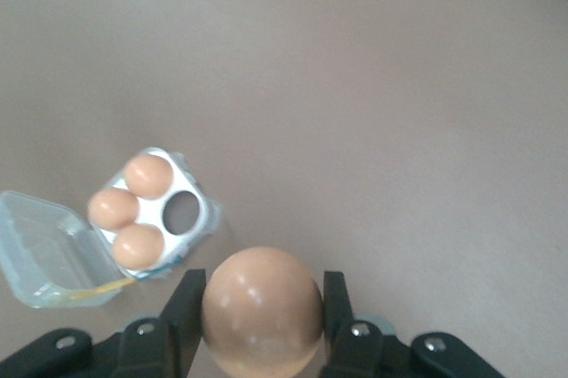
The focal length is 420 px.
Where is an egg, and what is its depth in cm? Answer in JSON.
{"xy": [138, 243], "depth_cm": 36.0}
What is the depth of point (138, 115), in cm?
46.5
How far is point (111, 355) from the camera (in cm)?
11.1
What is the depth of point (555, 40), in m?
0.380
